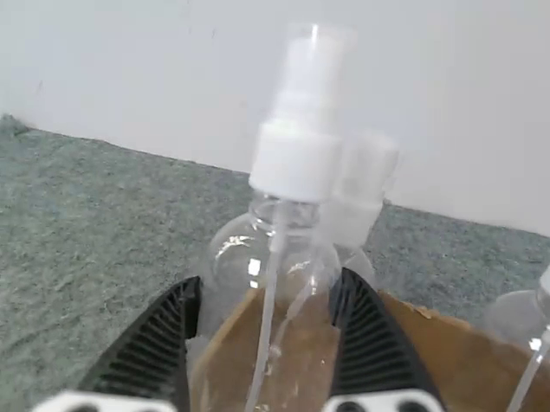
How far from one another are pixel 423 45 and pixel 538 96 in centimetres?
8.9

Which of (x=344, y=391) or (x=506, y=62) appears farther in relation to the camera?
(x=506, y=62)

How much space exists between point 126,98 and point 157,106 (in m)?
0.032

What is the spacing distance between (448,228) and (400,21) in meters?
0.167

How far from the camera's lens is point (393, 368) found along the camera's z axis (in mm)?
85

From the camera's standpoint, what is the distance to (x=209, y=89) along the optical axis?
350 millimetres

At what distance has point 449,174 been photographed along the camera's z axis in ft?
1.100

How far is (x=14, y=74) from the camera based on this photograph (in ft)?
1.297

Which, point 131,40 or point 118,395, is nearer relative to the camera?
point 118,395

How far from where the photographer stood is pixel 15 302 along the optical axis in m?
0.247

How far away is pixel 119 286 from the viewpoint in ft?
0.847

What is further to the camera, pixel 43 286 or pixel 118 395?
pixel 43 286

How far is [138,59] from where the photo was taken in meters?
0.352

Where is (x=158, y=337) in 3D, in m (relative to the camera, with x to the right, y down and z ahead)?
(-0.028, 0.031, 0.094)

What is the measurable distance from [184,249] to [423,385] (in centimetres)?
22.8

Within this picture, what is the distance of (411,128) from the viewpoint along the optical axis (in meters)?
0.325

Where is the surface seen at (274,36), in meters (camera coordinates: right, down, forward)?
(-0.001, -0.134, 0.311)

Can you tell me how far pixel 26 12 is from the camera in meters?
0.361

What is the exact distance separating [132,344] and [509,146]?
317 mm

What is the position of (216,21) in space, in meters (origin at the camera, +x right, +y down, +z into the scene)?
(-0.047, -0.149, 0.317)

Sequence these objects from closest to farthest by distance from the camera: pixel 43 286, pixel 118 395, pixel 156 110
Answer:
1. pixel 118 395
2. pixel 43 286
3. pixel 156 110

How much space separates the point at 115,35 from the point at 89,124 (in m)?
0.096

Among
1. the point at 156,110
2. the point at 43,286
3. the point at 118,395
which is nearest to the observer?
the point at 118,395
